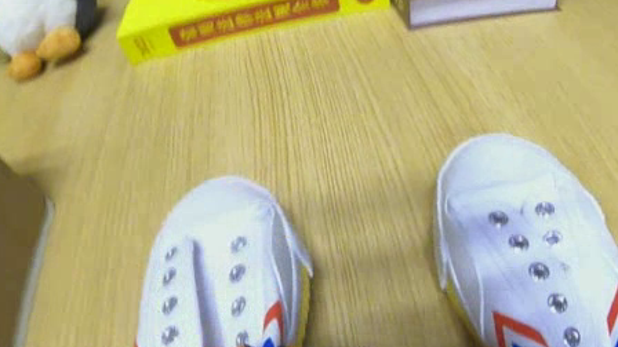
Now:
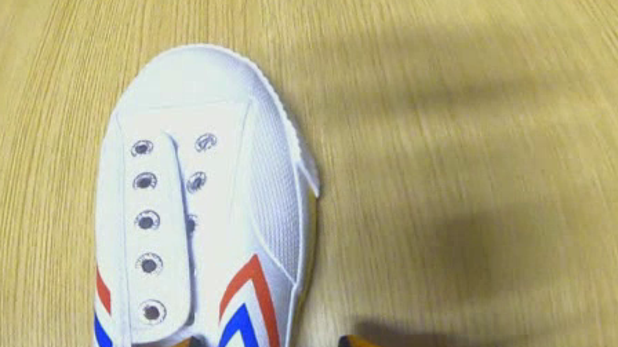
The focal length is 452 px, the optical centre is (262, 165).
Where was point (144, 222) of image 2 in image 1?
[538, 287]
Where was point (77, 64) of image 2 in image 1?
[320, 158]
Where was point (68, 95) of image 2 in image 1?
[323, 189]
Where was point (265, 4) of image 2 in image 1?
[491, 108]
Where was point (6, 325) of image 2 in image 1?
out of view
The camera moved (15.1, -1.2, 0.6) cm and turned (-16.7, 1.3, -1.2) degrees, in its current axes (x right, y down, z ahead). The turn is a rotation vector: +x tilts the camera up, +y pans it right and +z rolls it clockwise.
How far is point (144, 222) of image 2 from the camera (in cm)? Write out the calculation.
Same point in image 1: (538, 287)
Lens distortion: too large to triangulate
Depth ≈ 16.1 cm
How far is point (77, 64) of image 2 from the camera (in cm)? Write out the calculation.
Same point in image 1: (320, 158)
Lens distortion: too large to triangulate
Depth ≈ 27.0 cm
